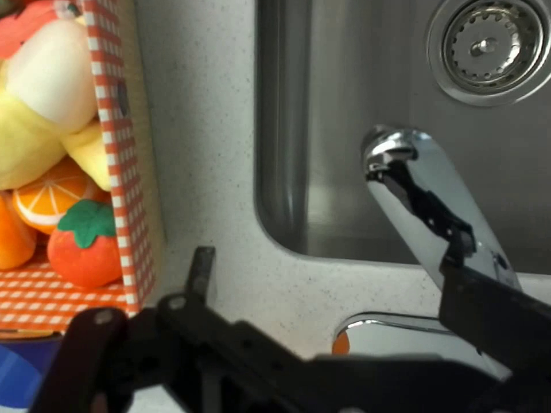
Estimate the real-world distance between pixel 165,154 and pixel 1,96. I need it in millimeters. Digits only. 111
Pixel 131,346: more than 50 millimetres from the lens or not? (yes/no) yes
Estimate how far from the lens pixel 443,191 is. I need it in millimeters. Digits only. 138
